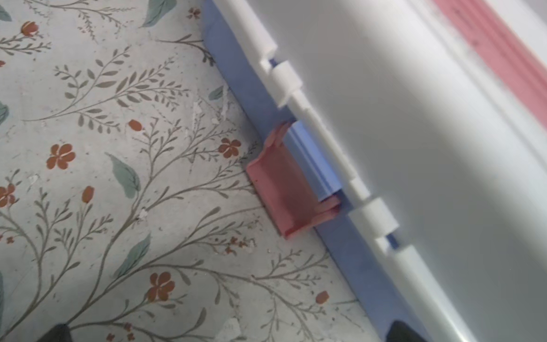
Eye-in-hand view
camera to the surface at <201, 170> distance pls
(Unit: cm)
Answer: 19.5 cm.
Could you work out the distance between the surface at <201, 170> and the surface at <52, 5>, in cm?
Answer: 15.7 cm.
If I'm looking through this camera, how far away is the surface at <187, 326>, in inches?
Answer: 6.7 in.
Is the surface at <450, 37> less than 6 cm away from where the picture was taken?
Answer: No.
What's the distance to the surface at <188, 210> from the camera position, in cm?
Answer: 18.7 cm.
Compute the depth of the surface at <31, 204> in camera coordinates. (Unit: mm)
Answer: 167 mm.
